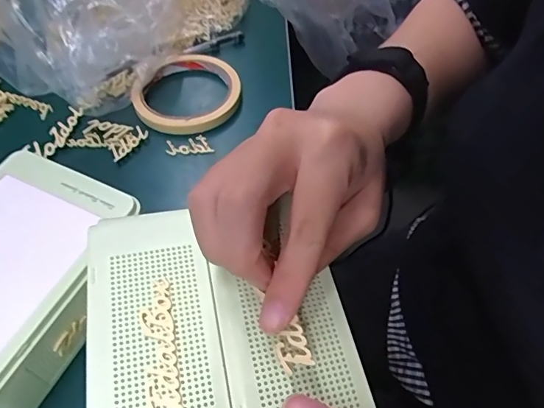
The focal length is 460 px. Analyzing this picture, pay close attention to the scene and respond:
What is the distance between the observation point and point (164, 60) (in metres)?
0.424

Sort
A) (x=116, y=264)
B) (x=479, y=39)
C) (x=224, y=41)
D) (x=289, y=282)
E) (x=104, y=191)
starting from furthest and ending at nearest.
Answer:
(x=224, y=41)
(x=479, y=39)
(x=104, y=191)
(x=116, y=264)
(x=289, y=282)

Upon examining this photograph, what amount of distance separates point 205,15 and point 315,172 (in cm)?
34.8

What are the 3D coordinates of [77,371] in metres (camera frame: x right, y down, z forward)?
(-0.120, 0.103, 0.285)

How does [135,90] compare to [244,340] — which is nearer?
[244,340]

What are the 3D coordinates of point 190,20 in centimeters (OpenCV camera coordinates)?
(-8.2, -18.4, 46.5)

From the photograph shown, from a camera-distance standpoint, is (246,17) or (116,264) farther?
(246,17)

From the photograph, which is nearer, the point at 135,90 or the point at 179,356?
the point at 179,356

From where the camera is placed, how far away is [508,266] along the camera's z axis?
0.696 feet

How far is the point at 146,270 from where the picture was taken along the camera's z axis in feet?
0.680

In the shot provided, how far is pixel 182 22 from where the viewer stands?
18.14 inches

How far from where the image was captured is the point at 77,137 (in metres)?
0.387

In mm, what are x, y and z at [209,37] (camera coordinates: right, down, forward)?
(-63, -166, 465)

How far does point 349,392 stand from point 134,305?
0.095 m

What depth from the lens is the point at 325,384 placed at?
0.183 meters

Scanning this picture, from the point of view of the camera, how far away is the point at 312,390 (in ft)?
0.593

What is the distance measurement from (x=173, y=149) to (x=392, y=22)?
0.362 m

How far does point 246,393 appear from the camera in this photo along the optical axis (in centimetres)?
17.9

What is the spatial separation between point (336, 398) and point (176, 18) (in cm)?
39.4

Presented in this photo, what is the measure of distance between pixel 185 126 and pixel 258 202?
24.0 centimetres

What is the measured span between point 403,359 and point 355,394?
9.41 inches

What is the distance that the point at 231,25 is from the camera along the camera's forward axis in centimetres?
47.3

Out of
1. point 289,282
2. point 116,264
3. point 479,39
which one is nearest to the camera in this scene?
point 289,282
